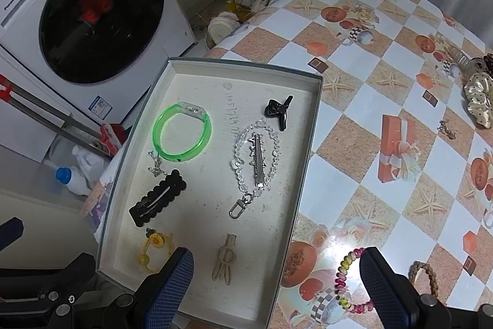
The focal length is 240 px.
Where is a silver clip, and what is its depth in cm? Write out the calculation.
Pixel: (241, 203)
Edges: (230, 217), (250, 193)
Span in pixels = sqrt((250 - 230)^2 + (217 - 193)^2) = 31 px
Physical span: about 3.4 cm
Depth = focal length * physical span / span in pixels = 240 * 3.4 / 31 = 26.3 cm
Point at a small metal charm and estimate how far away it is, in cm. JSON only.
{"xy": [156, 171], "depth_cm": 26.9}
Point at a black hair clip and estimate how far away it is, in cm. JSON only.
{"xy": [159, 197], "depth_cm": 25.9}
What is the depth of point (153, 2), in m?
0.611
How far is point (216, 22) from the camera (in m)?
0.731
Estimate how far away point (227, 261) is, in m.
0.247
